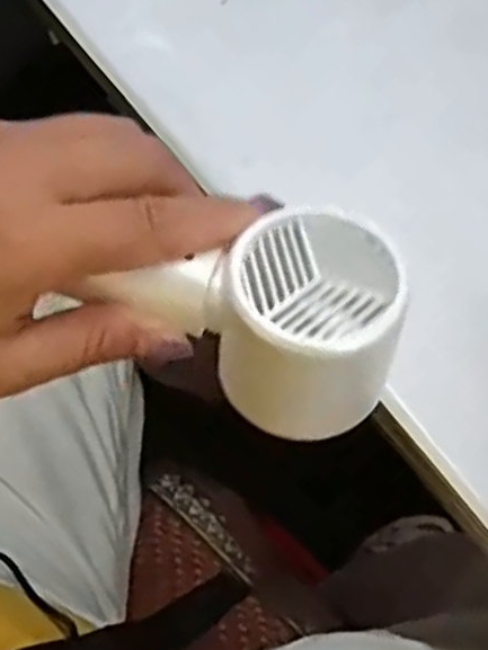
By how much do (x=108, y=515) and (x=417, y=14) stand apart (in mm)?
359

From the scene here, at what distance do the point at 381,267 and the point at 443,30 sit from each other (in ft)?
0.604

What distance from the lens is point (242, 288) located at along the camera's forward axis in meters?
0.240

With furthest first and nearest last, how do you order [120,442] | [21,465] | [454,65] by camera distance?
1. [120,442]
2. [21,465]
3. [454,65]

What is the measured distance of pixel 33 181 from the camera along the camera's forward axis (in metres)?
0.234

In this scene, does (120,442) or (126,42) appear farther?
(120,442)

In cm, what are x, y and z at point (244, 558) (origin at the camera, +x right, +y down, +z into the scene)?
(0.1, 15.8, 55.5)

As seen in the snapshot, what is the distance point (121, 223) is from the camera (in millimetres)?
236

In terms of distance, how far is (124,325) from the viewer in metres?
0.254

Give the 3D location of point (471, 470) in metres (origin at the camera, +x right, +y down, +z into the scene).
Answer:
(0.090, 0.057, 0.313)

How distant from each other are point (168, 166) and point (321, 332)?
7.3cm

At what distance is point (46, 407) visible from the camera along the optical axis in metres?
0.512

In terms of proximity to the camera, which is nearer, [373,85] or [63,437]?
[373,85]

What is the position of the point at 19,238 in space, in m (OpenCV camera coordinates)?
(-0.061, -0.024, 0.225)

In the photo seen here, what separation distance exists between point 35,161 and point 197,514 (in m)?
0.380

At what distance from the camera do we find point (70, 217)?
0.232 metres

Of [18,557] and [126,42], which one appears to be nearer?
[126,42]

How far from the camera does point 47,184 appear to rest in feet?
0.771

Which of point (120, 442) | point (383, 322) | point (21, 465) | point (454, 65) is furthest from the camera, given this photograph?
point (120, 442)

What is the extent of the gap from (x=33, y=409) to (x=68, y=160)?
0.297 m

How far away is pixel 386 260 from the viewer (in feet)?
0.805

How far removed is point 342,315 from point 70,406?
1.040ft

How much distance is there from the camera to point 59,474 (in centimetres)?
51.8
